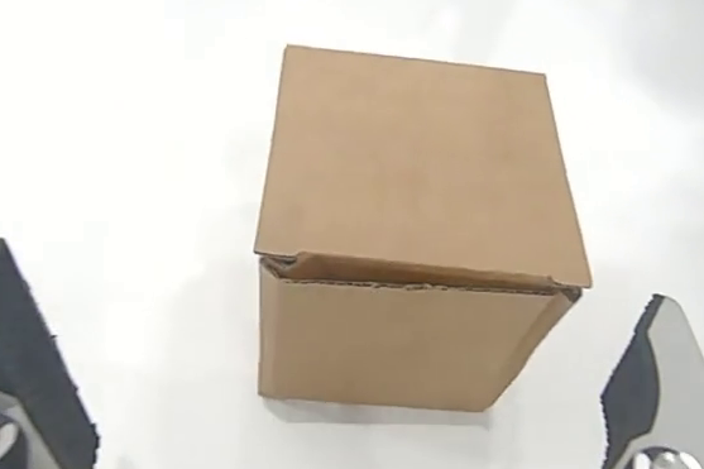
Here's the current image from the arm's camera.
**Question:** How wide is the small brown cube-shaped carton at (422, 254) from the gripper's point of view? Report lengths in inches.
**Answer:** 3.2 in

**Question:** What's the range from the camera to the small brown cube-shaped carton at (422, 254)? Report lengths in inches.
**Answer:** 5.7 in

